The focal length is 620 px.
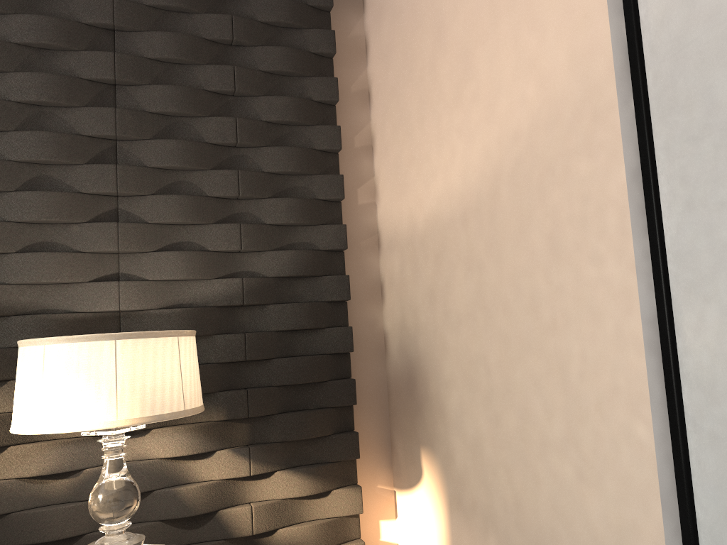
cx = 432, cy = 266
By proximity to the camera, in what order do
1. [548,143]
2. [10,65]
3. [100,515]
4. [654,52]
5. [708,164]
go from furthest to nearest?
[10,65], [100,515], [548,143], [654,52], [708,164]

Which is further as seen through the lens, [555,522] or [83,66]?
[83,66]

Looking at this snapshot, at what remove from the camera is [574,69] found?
1378 millimetres

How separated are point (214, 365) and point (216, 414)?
0.17 metres

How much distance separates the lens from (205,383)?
216cm

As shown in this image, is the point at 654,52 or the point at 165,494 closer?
the point at 654,52

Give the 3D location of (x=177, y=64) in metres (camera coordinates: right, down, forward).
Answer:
(-0.93, -0.74, 2.28)

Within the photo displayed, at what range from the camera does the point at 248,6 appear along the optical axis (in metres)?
2.42

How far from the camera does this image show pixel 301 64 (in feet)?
8.04

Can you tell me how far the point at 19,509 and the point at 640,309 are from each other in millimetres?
1917

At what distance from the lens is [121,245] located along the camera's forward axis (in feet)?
6.88

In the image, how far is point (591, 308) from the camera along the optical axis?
135cm

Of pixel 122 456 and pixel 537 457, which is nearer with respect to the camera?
pixel 537 457

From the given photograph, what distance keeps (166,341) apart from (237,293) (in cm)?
62

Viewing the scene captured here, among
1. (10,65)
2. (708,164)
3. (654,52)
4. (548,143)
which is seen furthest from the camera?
(10,65)

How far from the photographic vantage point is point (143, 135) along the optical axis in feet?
7.16

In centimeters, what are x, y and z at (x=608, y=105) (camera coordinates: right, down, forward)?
(36, -33, 128)

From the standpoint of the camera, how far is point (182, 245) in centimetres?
221

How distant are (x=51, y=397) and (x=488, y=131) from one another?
1.29m

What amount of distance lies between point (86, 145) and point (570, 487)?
1867 mm

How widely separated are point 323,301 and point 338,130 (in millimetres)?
678

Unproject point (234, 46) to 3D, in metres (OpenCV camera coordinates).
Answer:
(-0.75, -0.84, 2.39)

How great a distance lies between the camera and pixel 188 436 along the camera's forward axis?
82.8 inches
